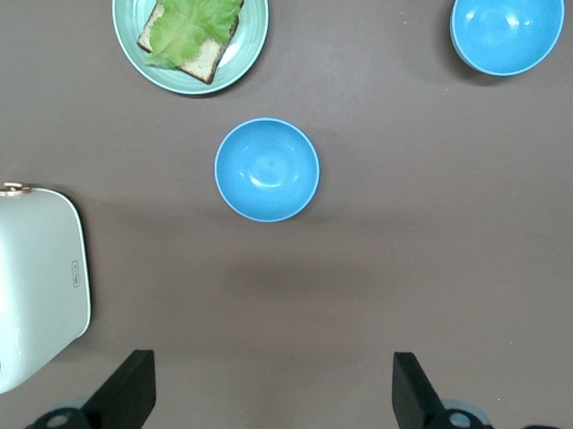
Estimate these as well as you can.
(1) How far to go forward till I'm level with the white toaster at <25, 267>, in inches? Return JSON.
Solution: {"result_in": 11.7}
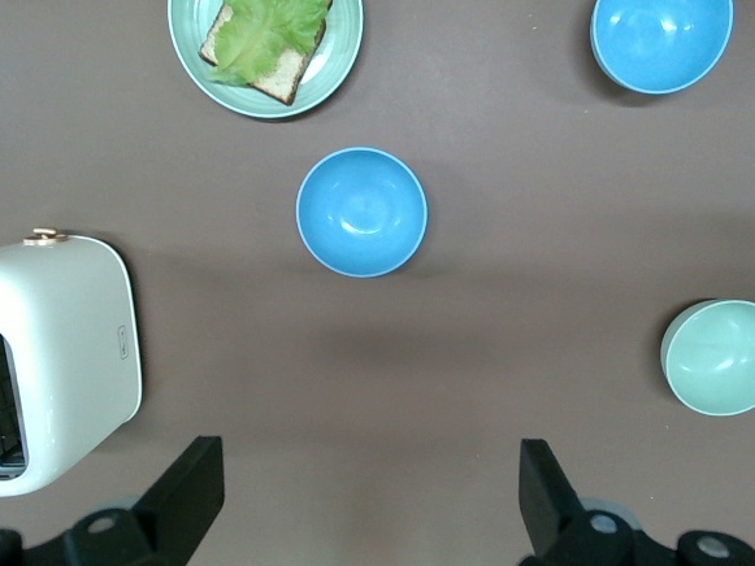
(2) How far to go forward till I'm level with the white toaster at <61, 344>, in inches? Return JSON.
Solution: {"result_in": 11.7}
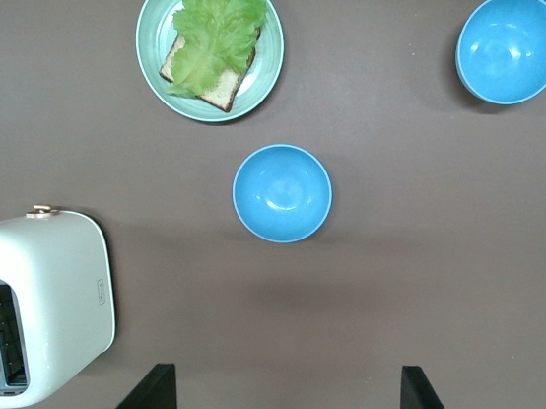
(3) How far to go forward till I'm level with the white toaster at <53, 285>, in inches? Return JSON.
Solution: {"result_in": 11.7}
